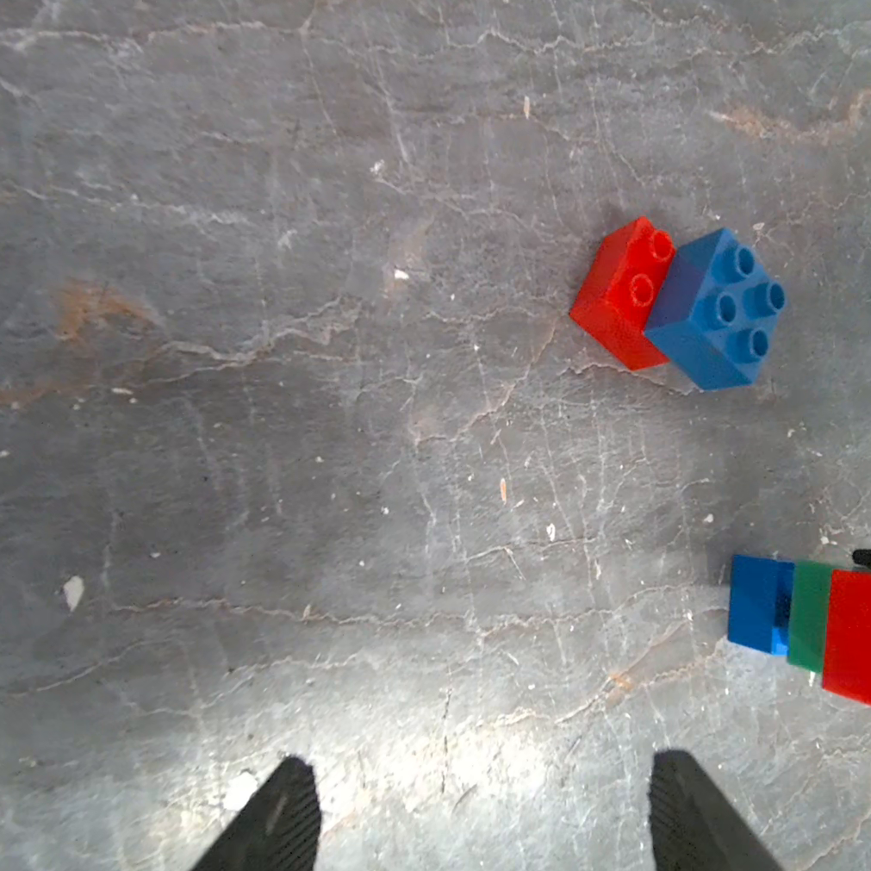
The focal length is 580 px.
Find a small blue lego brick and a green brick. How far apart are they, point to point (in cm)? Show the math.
Small blue lego brick: pixel (718, 308), depth ≈ 16.2 cm
Green brick: pixel (810, 602), depth ≈ 17.7 cm
Gap across the image ≈ 8.7 cm
Depth gap = 17.7 − 16.2 = 1.5 cm
Total distance = √(gap across the image² + depth gap²) = √(8.7² + 1.5²) = 8.8 cm
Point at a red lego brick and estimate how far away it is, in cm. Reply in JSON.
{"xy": [637, 251], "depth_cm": 17.8}
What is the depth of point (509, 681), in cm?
17.7
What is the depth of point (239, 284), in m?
0.144
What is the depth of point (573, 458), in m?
0.190
